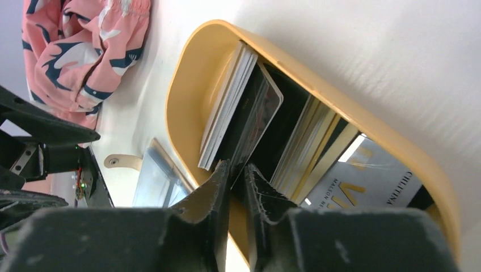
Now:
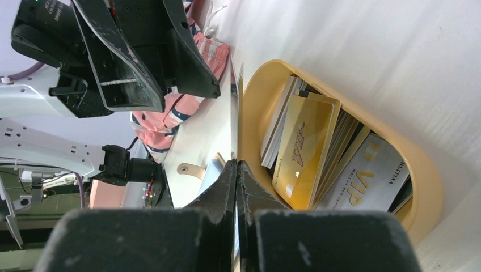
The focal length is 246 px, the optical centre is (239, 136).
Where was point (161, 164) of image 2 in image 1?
[88, 148]
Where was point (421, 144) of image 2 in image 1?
[423, 145]
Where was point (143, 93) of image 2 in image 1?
out of view
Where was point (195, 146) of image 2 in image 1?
[126, 128]
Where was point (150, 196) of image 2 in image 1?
[81, 185]
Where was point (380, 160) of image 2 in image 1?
[373, 171]
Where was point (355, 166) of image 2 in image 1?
[337, 176]
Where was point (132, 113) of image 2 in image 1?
[31, 91]
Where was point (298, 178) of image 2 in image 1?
hidden
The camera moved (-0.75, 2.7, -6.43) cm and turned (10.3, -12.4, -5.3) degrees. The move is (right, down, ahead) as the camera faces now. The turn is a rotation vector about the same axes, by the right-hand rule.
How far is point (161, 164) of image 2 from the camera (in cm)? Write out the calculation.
Match in image 1: (88, 148)
Lens distortion: small
Corrected for the turn = (88, 148) rotated by (-10.3, 12.4, 5.3) degrees = (149, 179)
Disparity in y = 179 − 164 = 15 px
Pixels from centre = 179 − 136 = 43 px
Depth = (focal length × move down − pixels from centre × move ahead) / disparity = (246 × 2.7 − 43 × (-6.43)) / 15 = (664.2 − (-276.49)) / 15 = 940.69 / 15 = 62.7 cm
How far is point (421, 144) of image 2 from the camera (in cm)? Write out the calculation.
Match in image 1: (423, 145)
Lens distortion: small
Corrected for the turn = (423, 145) rotated by (-10.3, 12.4, 5.3) degrees = (528, 222)
Disparity in x = 528 − 421 = 107 px
Pixels from centre = 528 − 239 = 289 px
Depth = (focal length × move right − pixels from centre × move ahead) / disparity = (246 × (-0.75) − 289 × (-6.43)) / 107 = (-184.5 − (-1858.27)) / 107 = 1673.77 / 107 = 15.6 cm
